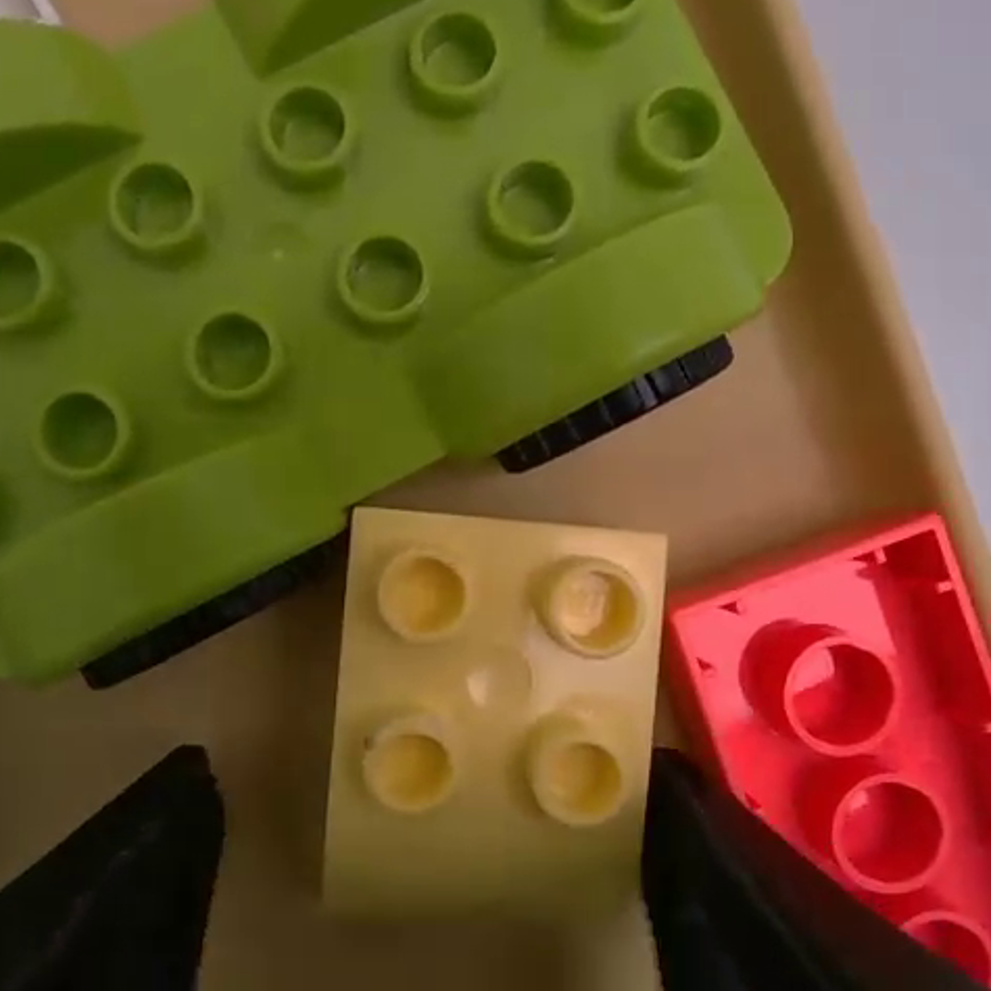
The pale yellow two-by-two block near x=501, y=697 measures 3 cm across.
The vector from the red block near x=883, y=743 to the pale yellow two-by-two block near x=501, y=697 has a length of 5 cm.
The estimated depth of the red block near x=883, y=743 from the camera is 9 cm.
